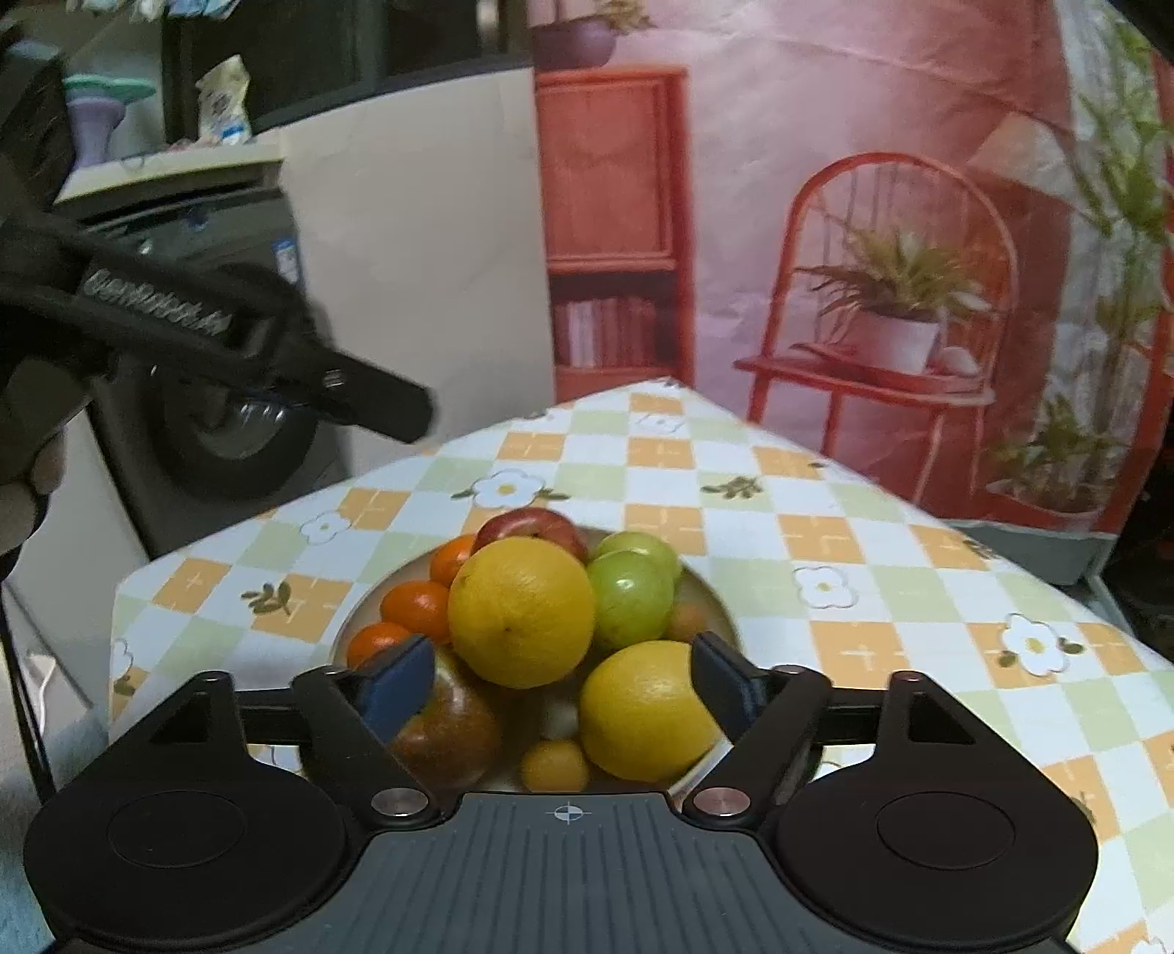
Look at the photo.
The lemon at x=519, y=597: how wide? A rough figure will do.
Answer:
about 5 cm
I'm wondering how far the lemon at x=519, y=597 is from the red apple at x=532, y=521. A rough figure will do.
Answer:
about 9 cm
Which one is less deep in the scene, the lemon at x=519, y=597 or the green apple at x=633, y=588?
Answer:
the lemon
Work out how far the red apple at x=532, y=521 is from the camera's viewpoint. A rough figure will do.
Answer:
about 27 cm
